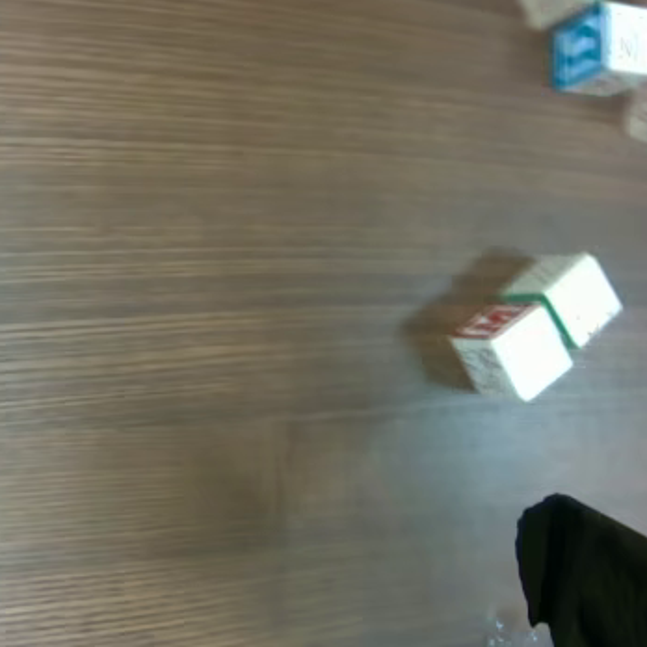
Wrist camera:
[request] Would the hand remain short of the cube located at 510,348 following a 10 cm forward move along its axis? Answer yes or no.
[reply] Yes.
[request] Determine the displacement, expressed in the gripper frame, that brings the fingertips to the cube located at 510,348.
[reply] 107 mm to the right, 47 mm down and 142 mm forward.
